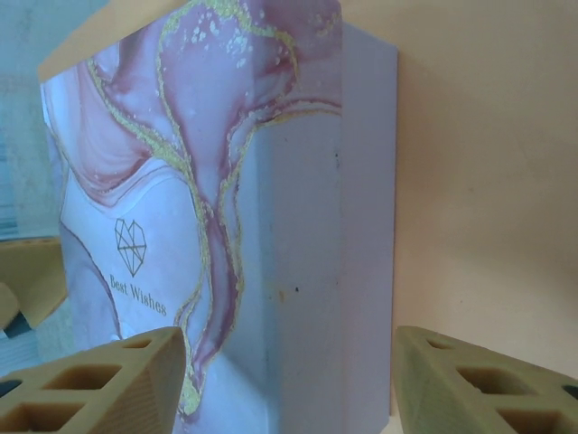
depth at pixel [70, 357] - 0.07 meters
pixel [40, 192] distance from pixel [558, 193] - 0.53 meters
farther-by pixel [40, 192] vs pixel [255, 73] - 0.38 meters
pixel [70, 357]–pixel [428, 24] distance - 0.14 meters
pixel [428, 24] z-depth - 0.12 meters
pixel [151, 183] camera depth - 0.11 meters
estimated depth of pixel [489, 141] - 0.11 meters
lens-to-pixel [558, 193] distance - 0.10 meters
